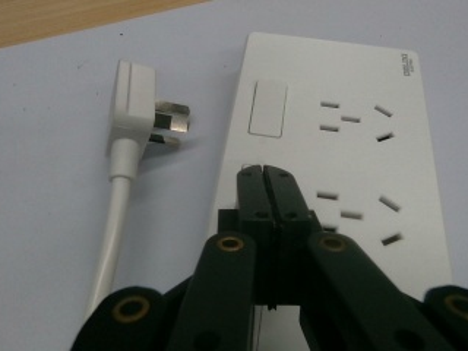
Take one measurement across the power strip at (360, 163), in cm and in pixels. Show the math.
Physical size ≈ 8.3 cm
Edge pixels: (229, 136), (435, 179)
Size in the image = sqrt((435 - 229)^2 + (179 - 136)^2) = 210 px
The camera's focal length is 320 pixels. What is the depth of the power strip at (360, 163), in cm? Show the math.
Distance = focal length * physical size / size in the image = 320 * 8.3 / 210 = 12.6 cm
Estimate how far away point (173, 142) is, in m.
0.155
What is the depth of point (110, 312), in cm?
5.4
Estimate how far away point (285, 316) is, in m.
0.085
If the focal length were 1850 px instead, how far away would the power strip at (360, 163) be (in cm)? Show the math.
Distance = focal length * physical size / size in the image = 1850 * 8.3 / 210 = 73.1 cm
